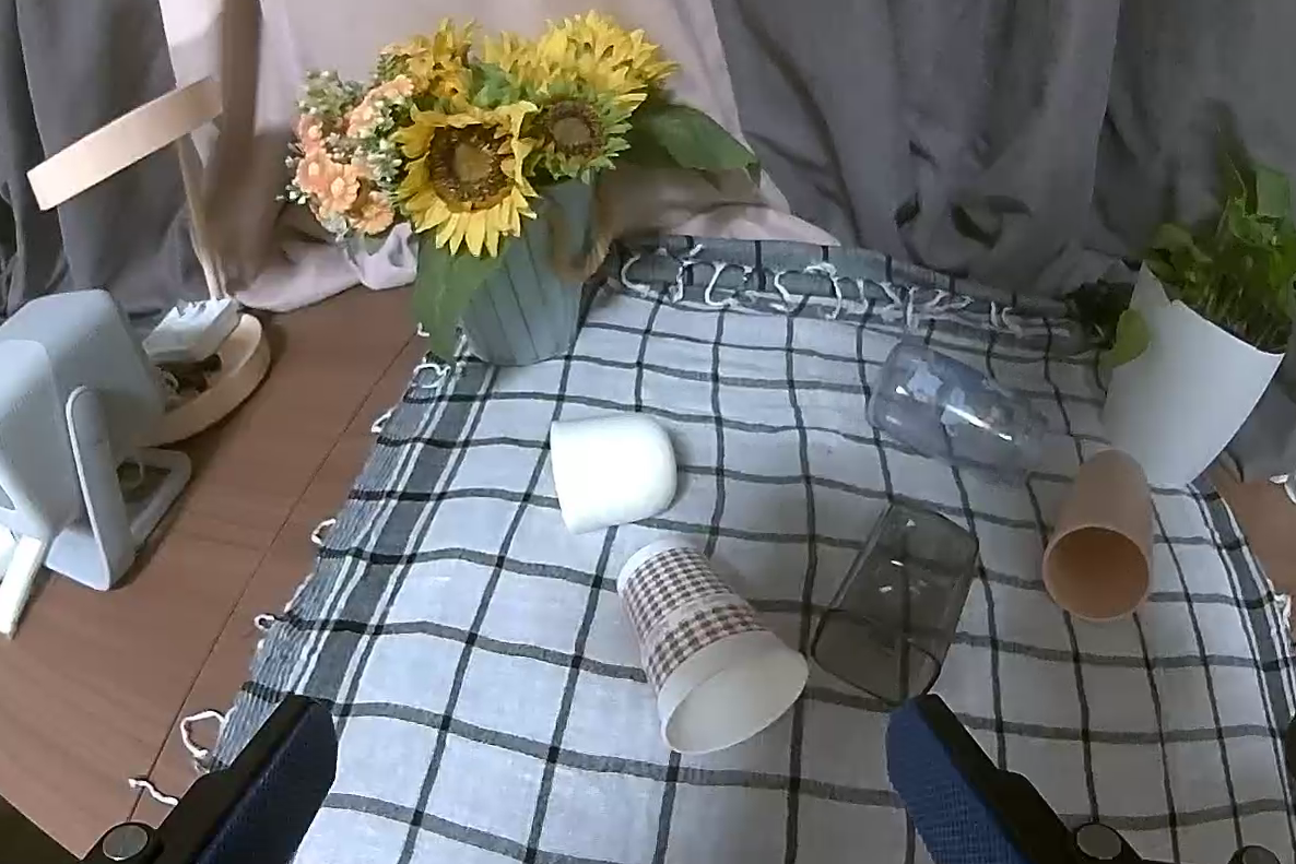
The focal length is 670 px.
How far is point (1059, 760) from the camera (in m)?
0.289
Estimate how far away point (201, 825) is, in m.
0.069
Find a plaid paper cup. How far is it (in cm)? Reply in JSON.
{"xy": [713, 649], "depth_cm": 28.4}
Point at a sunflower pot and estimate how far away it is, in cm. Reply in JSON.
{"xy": [521, 294], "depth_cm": 48.5}
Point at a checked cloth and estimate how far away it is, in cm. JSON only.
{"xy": [510, 862], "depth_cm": 28.2}
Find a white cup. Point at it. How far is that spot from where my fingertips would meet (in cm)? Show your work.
Where the fingertips would meet: pixel (610, 685), depth ≈ 13.1 cm
White cup: pixel (614, 474), depth ≈ 38.8 cm
Ahead = object depth - fingertip depth = 38.8 - 13.1 = 25.7 cm
Right of the fingertips ≈ 0.2 cm
Down from the fingertips ≈ -5.6 cm
Straight-line distance = sqrt(ahead^2 + right^2 + down^2) = sqrt(25.7^2 + 0.2^2 + (-5.6)^2) = 26.3 cm
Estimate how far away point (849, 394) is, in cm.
49.4
